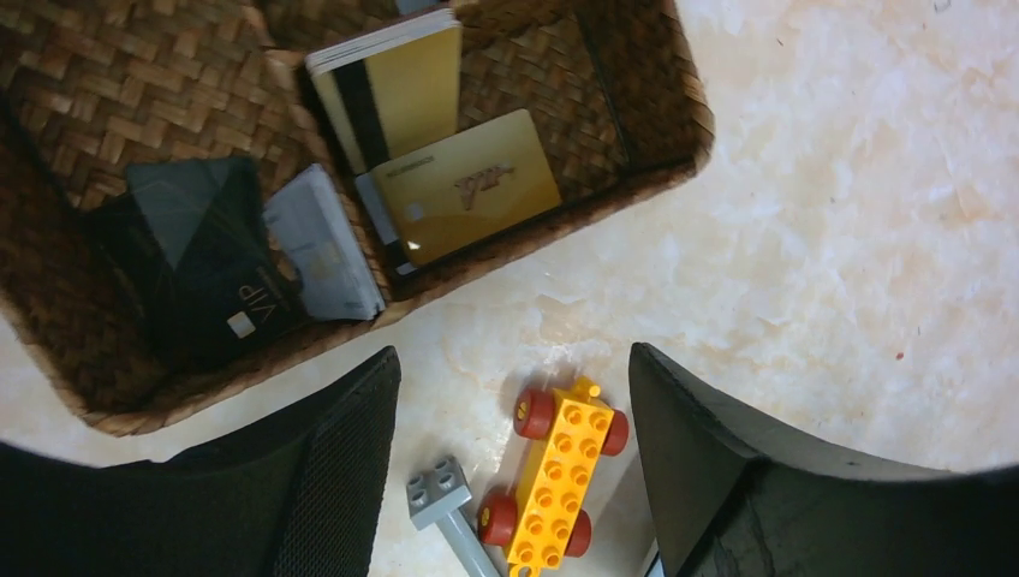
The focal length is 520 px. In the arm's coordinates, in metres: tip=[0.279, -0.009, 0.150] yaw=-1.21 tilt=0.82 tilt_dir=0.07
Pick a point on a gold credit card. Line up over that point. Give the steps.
Gold credit card: pixel (472, 185)
Spot straight below the gripper: (443, 301)
Offset right in the image ≈ 0.015 m
Offset up in the image ≈ 0.062 m
Image right, in the arm's axes = (cos(yaw), sin(yaw)) = (cos(-1.21), sin(-1.21)) = (0.353, -0.936)
Image up, in the arm's axes = (-sin(yaw), cos(yaw)) = (0.936, 0.353)
Move = offset right × image right + offset up × image up = 0.015 × (0.353, -0.936) + 0.062 × (0.936, 0.353) = (0.063, 0.008) m
Goal = tip + move = (0.279, -0.009) + (0.063, 0.008) = (0.342, -0.001) m
Distance to move = √(0.063² + 0.008²) = 0.064 m
Lined up before moving (within 0.02 m)? 0.064 ≥ 0.02, so no
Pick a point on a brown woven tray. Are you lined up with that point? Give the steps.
Brown woven tray: pixel (150, 81)
Spot straight below the gripper: (443, 301)
Offset right in the image ≈ -0.132 m
Offset up in the image ≈ 0.103 m
Image right, in the arm's axes = (cos(yaw), sin(yaw)) = (cos(-1.21), sin(-1.21)) = (0.353, -0.936)
Image up, in the arm's axes = (-sin(yaw), cos(yaw)) = (0.936, 0.353)
Move = offset right × image right + offset up × image up = -0.132 × (0.353, -0.936) + 0.103 × (0.936, 0.353) = (0.050, 0.160) m
Goal = tip + move = (0.279, -0.009) + (0.050, 0.160) = (0.329, 0.151) m
Distance to move = √(0.050² + 0.160²) = 0.168 m
Lined up (within 0.02 m)? 0.168 ≥ 0.02, so no
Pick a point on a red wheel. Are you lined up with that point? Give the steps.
Red wheel: pixel (536, 402)
Spot straight below the gripper: (443, 301)
Offset right in the image ≈ 0.045 m
Offset up in the image ≈ -0.052 m
Image right, in the arm's axes = (cos(yaw), sin(yaw)) = (cos(-1.21), sin(-1.21)) = (0.353, -0.936)
Image up, in the arm's axes = (-sin(yaw), cos(yaw)) = (0.936, 0.353)
Move = offset right × image right + offset up × image up = 0.045 × (0.353, -0.936) + (-0.052) × (0.936, 0.353) = (-0.033, -0.060) m
Goal = tip + move = (0.279, -0.009) + (-0.033, -0.060) = (0.246, -0.069) m
Distance to move = √((-0.033)² + (-0.060)²) = 0.068 m
Lined up (within 0.02 m)? 0.068 ≥ 0.02, so no
